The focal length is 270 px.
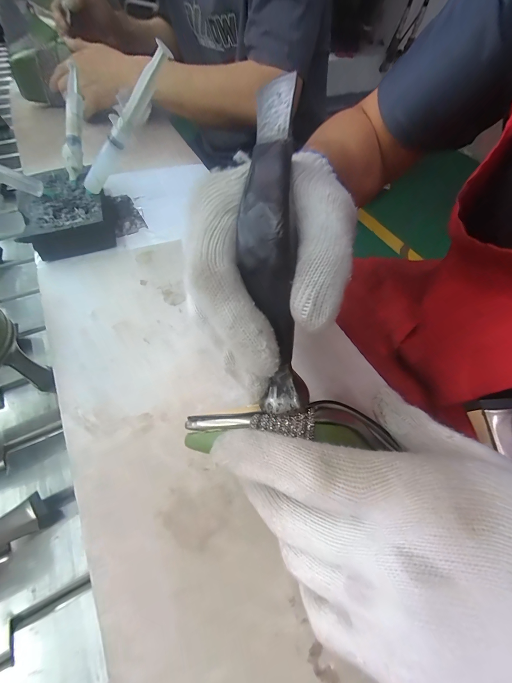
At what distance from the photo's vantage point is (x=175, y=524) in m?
0.178

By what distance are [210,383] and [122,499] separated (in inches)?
3.92

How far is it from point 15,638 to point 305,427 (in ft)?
0.812

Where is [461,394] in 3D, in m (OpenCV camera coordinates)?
(0.170, 0.043, 0.226)

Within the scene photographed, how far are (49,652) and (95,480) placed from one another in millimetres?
112

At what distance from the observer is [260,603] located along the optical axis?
16.1 centimetres

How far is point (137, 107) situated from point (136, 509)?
0.336 meters

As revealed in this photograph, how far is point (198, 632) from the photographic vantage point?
0.503ft

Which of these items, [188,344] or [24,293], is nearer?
[188,344]

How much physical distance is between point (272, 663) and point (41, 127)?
792mm

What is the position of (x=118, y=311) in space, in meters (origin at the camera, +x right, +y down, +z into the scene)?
(-0.135, -0.030, 0.269)

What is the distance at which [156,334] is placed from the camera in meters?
0.256

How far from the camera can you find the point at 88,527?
17.7 cm

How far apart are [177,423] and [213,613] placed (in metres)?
0.114

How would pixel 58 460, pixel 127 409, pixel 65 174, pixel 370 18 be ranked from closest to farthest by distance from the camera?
pixel 127 409 < pixel 58 460 < pixel 65 174 < pixel 370 18

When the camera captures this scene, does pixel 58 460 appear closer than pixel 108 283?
Yes

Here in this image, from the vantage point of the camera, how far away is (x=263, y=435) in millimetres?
130

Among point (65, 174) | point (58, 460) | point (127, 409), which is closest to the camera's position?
point (127, 409)

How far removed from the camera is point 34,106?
511mm

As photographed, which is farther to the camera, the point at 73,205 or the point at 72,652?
the point at 73,205

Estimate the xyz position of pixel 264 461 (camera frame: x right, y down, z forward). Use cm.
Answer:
(0.4, 5.2, 12.0)

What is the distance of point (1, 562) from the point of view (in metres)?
0.208

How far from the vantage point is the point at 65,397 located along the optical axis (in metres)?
0.221
